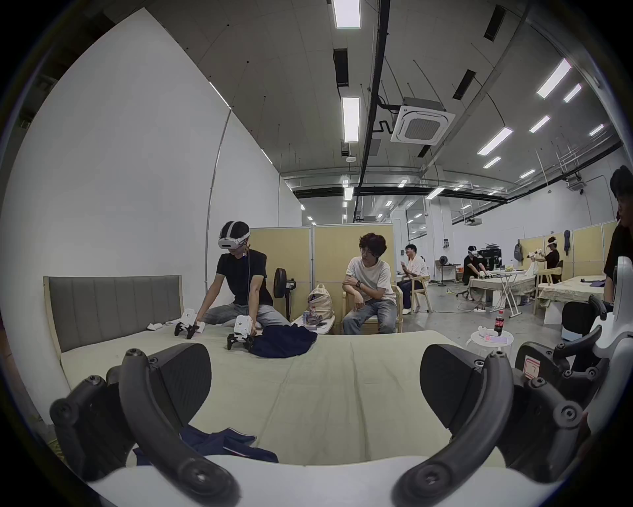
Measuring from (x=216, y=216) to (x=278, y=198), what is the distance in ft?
7.738

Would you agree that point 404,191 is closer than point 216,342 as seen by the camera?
No

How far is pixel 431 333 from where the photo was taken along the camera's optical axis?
3.365 feet

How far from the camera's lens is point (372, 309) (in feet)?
5.425

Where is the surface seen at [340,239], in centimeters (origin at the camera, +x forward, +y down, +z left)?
(222.7, -17.5, -28.4)

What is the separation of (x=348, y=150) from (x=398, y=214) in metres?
3.484

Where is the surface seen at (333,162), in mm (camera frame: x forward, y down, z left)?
(7339, -3882, -712)

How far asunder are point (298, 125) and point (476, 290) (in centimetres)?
674.5

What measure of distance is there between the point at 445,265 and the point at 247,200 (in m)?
7.472

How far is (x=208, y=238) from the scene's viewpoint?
6.055ft

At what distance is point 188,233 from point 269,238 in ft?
3.316

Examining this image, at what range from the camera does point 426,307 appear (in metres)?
3.251

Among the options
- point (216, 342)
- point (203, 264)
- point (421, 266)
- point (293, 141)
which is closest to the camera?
point (216, 342)

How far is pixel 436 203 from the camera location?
7104mm

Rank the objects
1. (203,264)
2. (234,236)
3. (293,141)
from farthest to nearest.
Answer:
(293,141)
(203,264)
(234,236)

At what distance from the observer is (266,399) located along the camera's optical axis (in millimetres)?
498

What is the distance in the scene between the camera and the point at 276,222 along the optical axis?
404.1 cm

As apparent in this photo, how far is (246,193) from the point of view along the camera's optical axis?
266.9 centimetres

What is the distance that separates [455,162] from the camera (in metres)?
6.049

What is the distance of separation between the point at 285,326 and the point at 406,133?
149.11 inches

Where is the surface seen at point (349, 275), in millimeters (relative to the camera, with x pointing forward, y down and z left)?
(1834, 209, -330)

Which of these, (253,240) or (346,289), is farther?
(253,240)

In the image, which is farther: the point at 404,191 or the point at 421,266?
the point at 404,191
